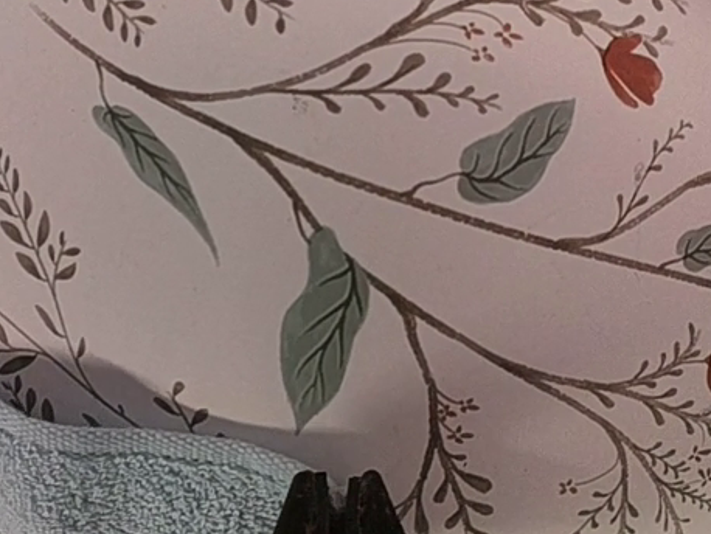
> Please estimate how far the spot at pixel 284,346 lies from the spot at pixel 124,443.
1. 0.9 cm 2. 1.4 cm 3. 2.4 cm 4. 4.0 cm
4
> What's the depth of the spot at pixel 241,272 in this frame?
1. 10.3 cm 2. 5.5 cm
1
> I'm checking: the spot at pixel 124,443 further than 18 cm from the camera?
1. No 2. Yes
1
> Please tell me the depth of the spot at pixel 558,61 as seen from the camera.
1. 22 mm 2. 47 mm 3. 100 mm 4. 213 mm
3
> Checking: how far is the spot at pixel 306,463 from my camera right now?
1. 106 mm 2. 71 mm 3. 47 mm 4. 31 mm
1
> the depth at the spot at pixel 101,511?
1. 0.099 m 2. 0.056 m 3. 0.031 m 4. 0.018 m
1
